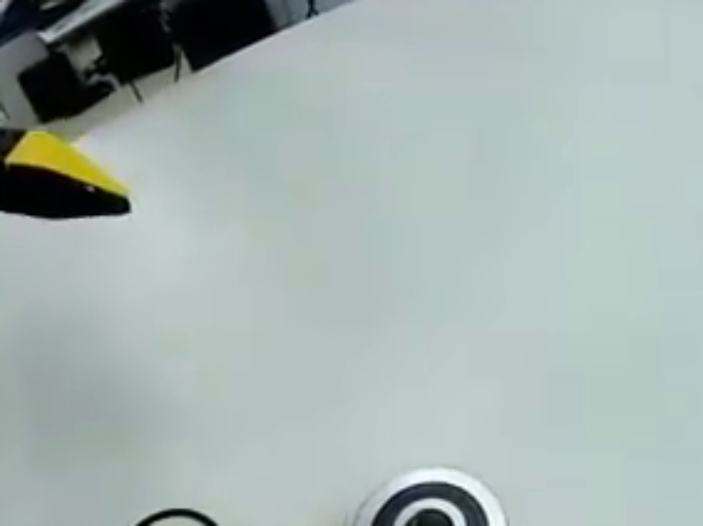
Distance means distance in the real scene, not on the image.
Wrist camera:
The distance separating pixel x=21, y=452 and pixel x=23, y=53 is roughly 384.9cm.
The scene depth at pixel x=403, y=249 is 23.7cm.
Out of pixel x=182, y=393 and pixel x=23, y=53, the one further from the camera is pixel x=23, y=53.
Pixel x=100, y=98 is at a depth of 336.6cm.
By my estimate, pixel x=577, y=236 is 22.1cm from the camera.
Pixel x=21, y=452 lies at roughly 18.4cm from the camera.
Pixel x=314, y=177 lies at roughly 30.2cm from the camera.
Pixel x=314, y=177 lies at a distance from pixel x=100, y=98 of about 370.9cm.
